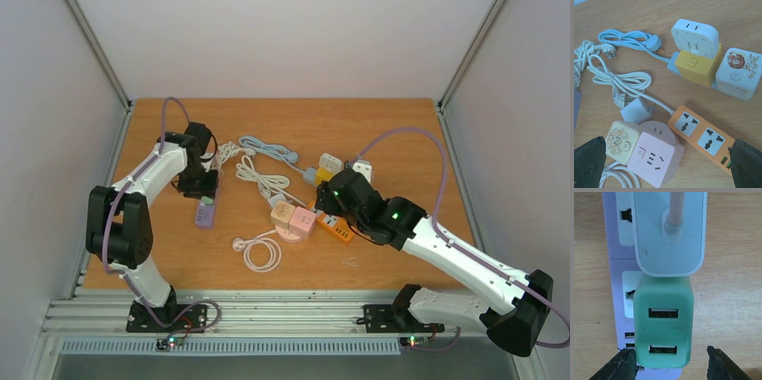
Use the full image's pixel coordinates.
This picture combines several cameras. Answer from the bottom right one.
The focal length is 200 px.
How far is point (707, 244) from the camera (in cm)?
15.2
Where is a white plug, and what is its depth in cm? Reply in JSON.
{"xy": [669, 224], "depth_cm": 7.4}
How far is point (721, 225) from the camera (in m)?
0.15
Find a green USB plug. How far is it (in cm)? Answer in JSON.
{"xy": [663, 325], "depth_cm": 8.9}
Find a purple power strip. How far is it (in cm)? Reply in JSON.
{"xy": [618, 269], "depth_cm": 12.4}
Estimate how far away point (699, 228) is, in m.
0.08
